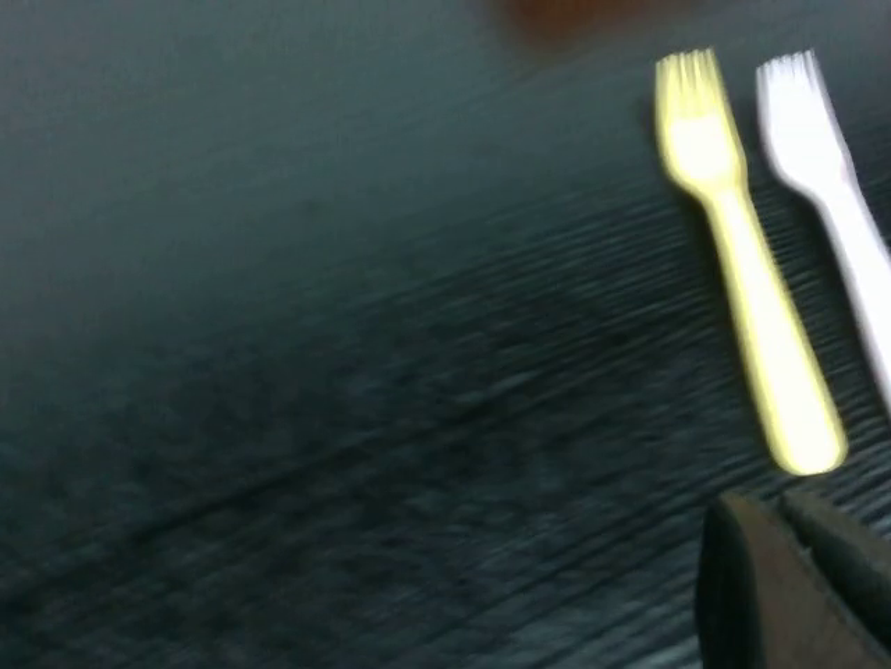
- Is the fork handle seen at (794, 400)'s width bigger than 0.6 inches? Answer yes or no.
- yes
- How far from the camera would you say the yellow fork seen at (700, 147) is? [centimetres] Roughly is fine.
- around 34 centimetres
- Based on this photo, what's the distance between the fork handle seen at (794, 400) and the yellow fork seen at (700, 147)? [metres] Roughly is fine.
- around 0.11 metres
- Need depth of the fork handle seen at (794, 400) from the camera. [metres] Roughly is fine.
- around 0.32 metres
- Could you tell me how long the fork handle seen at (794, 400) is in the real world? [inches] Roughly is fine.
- around 4 inches
